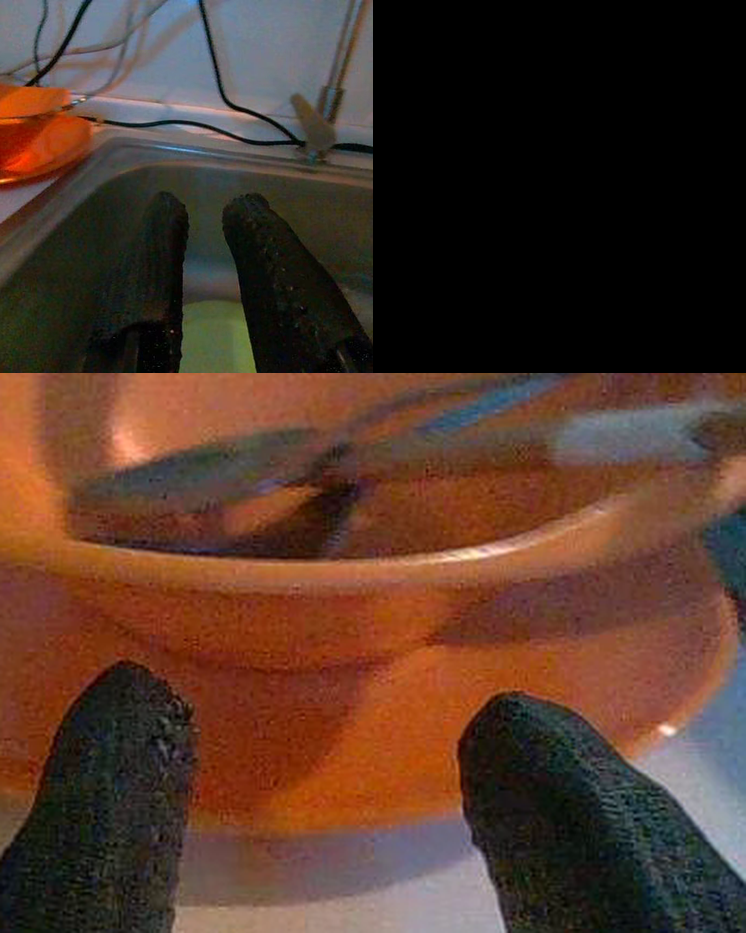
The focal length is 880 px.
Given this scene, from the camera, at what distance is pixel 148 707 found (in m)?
0.09

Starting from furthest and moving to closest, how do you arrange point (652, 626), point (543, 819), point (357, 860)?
point (652, 626), point (357, 860), point (543, 819)

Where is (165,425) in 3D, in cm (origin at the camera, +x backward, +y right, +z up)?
(-22.4, -5.4, 5.8)

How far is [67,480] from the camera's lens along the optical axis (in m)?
0.20

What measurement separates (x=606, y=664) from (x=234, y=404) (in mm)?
118

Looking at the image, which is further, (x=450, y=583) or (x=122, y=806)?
(x=450, y=583)

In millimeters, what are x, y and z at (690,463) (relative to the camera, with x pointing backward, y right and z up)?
(-131, 44, 26)

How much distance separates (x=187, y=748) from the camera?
97 millimetres

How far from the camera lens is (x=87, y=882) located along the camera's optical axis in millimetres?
65

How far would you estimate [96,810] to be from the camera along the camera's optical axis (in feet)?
0.24

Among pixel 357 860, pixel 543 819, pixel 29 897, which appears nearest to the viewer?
pixel 29 897

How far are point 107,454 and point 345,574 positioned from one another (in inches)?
5.25

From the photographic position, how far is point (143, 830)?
0.07 m

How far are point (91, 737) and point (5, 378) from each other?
144mm

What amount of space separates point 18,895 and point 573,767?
5.1 centimetres

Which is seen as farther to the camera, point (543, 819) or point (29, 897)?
point (543, 819)

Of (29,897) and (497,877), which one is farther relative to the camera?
(497,877)

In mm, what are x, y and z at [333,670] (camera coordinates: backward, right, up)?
(-179, -8, -4)

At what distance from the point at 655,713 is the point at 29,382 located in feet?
0.51

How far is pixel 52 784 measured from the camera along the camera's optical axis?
77 millimetres

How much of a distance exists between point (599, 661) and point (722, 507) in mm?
59

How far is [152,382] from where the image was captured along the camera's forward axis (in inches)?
8.82

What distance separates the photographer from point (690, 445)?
128mm
